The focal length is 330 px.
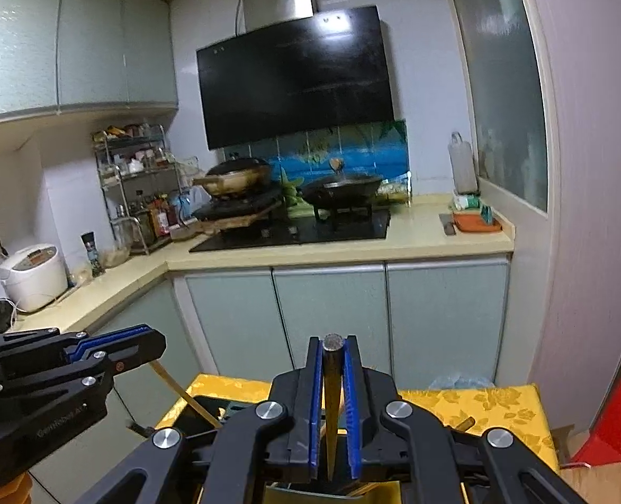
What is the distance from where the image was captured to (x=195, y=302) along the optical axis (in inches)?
47.07

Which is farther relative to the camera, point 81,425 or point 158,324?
point 158,324

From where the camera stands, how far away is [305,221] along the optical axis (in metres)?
1.338

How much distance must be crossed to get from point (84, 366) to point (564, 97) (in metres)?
0.777

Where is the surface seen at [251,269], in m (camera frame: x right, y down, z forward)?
(-0.198, 0.059, 1.074)

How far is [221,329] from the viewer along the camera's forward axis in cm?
120.5

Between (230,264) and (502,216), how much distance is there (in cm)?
90.7

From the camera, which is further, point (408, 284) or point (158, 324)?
point (158, 324)

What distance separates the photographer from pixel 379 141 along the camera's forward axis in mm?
1349

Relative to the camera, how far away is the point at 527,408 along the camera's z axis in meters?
0.391

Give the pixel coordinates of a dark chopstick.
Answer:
(331, 393)

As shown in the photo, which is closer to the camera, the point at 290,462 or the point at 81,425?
the point at 290,462

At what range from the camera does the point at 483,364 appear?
968mm

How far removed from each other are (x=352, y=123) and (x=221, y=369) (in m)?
1.160

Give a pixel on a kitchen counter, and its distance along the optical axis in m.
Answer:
(340, 249), 0.975 m

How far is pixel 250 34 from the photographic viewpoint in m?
1.190

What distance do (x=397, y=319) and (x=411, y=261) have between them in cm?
20.1

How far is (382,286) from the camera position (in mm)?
970

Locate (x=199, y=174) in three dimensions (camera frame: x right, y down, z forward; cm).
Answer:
(-58.6, -41.3, 162.3)
